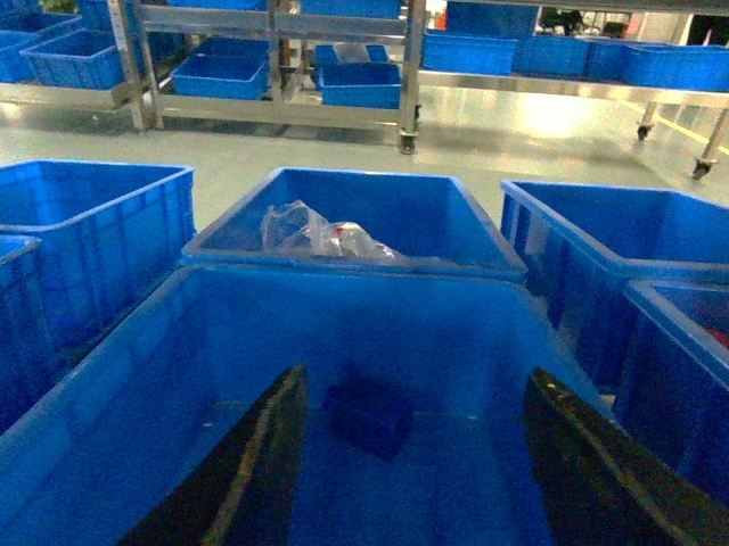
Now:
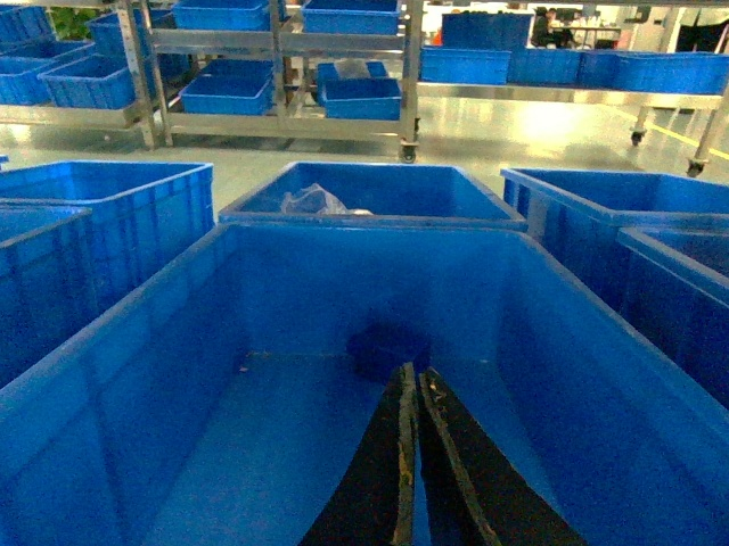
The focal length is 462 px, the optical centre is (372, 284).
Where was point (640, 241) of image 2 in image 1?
[651, 302]
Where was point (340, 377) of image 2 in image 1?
[313, 436]
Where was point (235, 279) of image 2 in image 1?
[198, 329]
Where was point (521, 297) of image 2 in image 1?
[514, 365]
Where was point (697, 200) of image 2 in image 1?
[708, 225]
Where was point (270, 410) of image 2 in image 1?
hidden
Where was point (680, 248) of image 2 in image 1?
[695, 310]
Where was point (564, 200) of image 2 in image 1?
[568, 235]
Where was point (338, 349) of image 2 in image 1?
[314, 401]
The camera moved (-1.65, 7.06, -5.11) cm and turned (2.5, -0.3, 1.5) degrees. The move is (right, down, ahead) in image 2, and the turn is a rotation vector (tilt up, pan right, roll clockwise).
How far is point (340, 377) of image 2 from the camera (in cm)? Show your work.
Same point in image 1: (313, 436)
Lens distortion: small
With the camera's turn undone = (313, 436) rotated by (-2.5, 0.3, -1.5) degrees = (319, 460)
Disparity in y = 460 − 377 = 83 px
Pixels from centre = 460 − 284 = 176 px
Depth = (focal length × move down − pixels from centre × move ahead) / disparity = (462 × 7.06 − 176 × (-5.11)) / 83 = (3261.72 − (-899.36)) / 83 = 4161.08 / 83 = 50.1 cm
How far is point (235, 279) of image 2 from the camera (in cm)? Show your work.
Same point in image 1: (198, 329)
Lens distortion: small
With the camera's turn undone = (198, 329) rotated by (-2.5, 0.3, -1.5) degrees = (201, 354)
Disparity in y = 354 − 279 = 75 px
Pixels from centre = 354 − 284 = 70 px
Depth = (focal length × move down − pixels from centre × move ahead) / disparity = (462 × 7.06 − 70 × (-5.11)) / 75 = (3261.72 − (-357.7)) / 75 = 3619.42 / 75 = 48.3 cm
